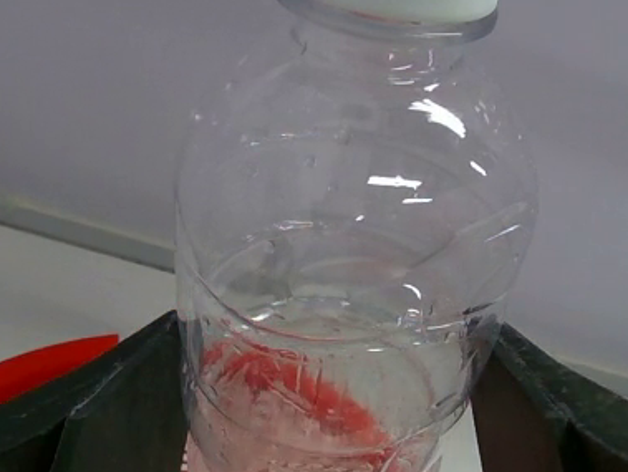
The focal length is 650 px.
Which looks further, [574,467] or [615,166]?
[615,166]

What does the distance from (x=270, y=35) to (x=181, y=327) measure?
0.370 metres

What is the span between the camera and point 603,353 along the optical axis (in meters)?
0.651

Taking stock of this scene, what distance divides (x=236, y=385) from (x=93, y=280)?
48.9 cm

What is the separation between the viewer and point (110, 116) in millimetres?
542

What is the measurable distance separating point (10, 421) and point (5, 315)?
0.495 meters

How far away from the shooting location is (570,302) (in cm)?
60.7

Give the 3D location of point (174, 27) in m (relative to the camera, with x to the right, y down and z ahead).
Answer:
(-0.100, -0.150, 0.478)

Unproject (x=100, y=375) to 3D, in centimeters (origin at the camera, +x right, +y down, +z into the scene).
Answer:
(-3.4, 2.2, 10.5)

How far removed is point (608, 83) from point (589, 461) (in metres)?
0.442

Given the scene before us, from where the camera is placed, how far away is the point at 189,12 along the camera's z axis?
0.468 m

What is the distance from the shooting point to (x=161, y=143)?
553 mm

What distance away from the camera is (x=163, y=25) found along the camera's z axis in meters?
0.478

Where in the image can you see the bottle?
[353,279]

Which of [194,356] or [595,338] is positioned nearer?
[194,356]

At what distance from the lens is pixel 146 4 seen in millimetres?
469

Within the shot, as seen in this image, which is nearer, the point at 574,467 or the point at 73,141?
the point at 574,467

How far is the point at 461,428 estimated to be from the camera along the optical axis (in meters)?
0.562
